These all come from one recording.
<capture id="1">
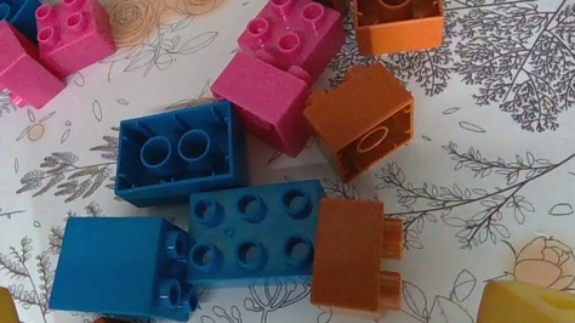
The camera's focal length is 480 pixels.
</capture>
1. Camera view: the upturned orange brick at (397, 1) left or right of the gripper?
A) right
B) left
A)
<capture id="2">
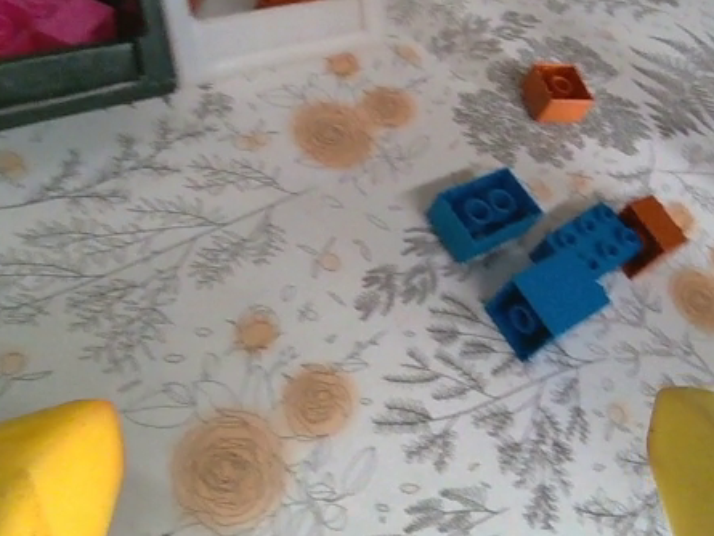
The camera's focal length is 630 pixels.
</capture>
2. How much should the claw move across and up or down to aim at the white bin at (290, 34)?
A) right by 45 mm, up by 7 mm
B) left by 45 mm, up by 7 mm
B)
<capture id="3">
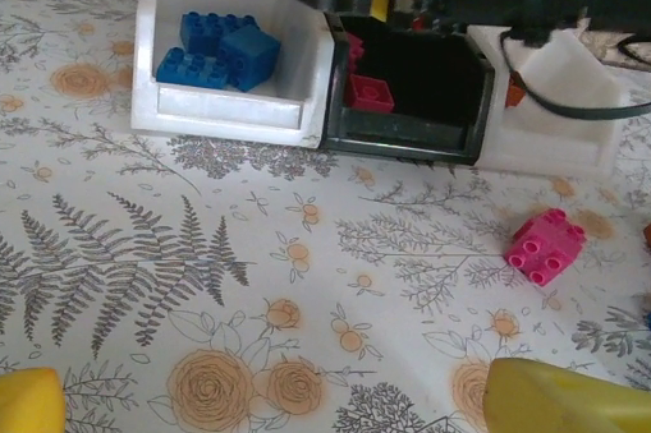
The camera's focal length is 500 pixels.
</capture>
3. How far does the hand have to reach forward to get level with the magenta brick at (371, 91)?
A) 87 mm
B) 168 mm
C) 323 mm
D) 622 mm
C)
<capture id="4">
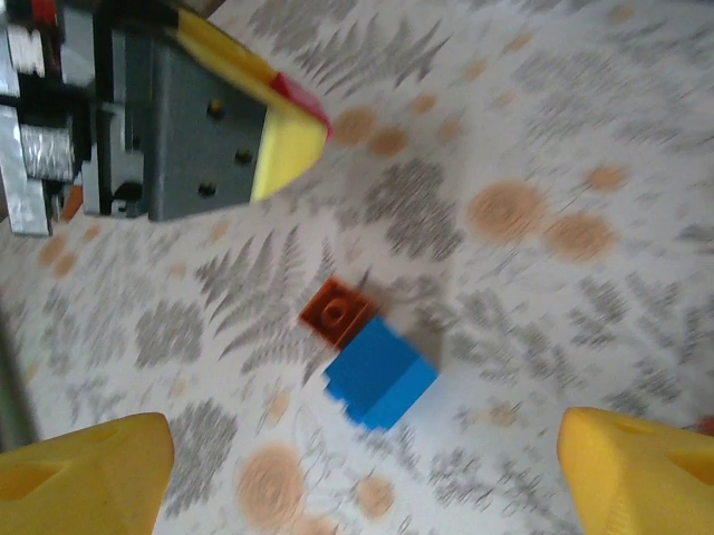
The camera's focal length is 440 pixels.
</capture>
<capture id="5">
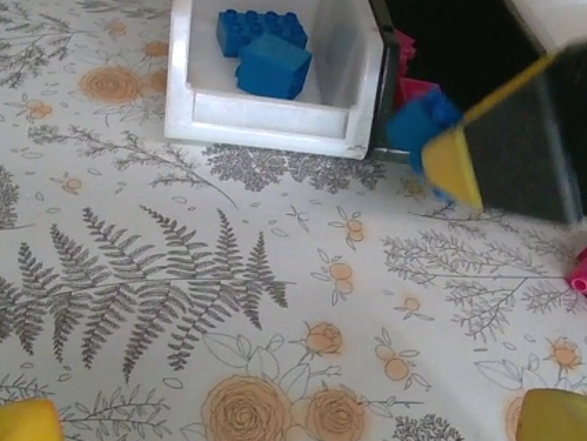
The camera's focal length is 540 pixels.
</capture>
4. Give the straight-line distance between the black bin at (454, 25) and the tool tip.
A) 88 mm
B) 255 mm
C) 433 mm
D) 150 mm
C)
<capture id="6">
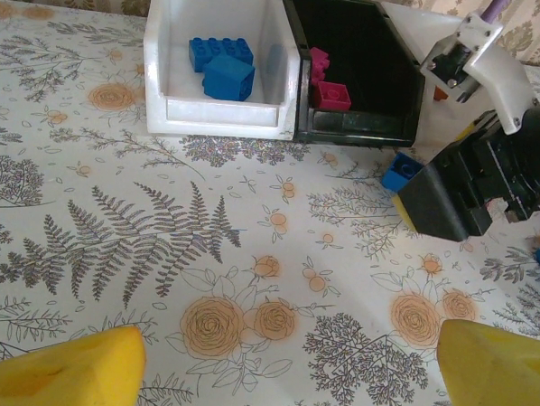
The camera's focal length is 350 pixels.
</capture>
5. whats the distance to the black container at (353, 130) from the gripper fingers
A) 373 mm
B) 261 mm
B)
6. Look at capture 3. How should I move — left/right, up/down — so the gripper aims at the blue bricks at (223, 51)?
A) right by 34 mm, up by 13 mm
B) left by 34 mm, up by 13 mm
B)
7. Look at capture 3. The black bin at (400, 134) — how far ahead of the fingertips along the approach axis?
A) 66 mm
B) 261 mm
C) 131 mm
B)
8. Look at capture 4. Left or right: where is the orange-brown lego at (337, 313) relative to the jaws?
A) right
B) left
B)
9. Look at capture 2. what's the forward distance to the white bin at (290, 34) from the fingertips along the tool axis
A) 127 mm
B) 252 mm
B)
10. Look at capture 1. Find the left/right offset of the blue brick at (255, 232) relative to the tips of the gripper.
right by 4 mm
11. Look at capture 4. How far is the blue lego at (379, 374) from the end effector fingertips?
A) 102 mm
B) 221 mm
A)
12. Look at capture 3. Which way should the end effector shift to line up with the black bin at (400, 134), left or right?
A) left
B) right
B)
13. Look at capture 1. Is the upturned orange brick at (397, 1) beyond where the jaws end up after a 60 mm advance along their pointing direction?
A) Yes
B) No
A)
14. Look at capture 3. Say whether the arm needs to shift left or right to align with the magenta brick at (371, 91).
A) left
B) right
B)
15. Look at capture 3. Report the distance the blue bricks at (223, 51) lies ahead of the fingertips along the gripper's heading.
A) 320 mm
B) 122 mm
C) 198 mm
A)
